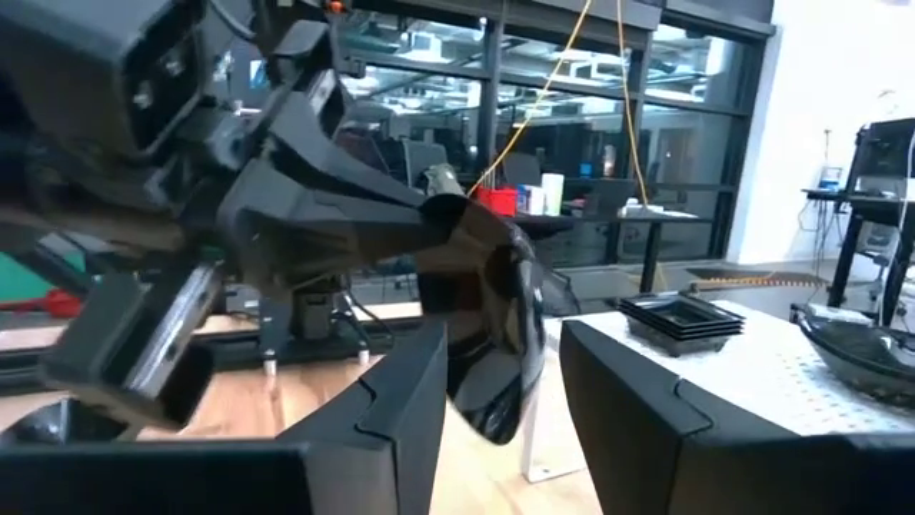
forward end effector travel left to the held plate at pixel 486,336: 5.4cm
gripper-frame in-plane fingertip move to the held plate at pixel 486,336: 0.3cm to the left; 3.1cm down
